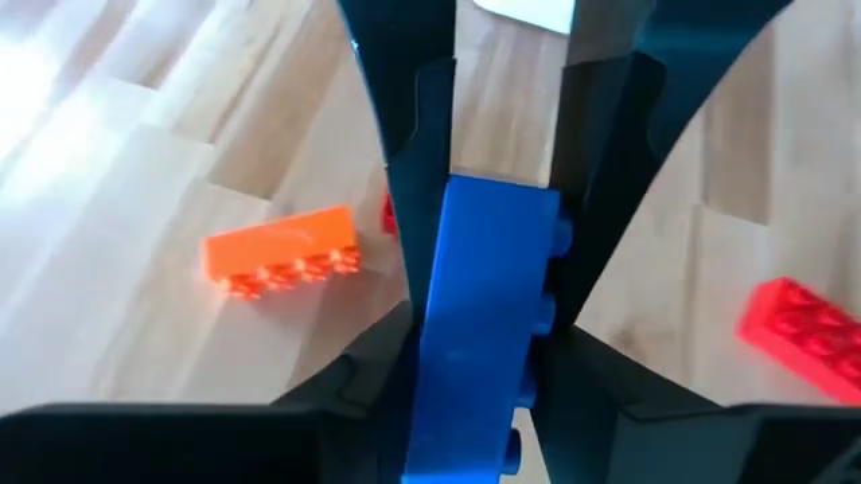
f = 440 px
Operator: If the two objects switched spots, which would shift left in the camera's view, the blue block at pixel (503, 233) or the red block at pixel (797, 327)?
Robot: The red block
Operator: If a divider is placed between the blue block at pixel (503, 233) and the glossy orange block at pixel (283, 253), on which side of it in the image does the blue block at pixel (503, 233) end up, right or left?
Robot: Right
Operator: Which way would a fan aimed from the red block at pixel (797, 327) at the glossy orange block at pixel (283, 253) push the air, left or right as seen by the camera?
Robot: Left
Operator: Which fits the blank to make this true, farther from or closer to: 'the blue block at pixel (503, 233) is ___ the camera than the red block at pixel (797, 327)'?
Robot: Closer to
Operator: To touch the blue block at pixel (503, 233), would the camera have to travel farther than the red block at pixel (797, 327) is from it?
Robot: No
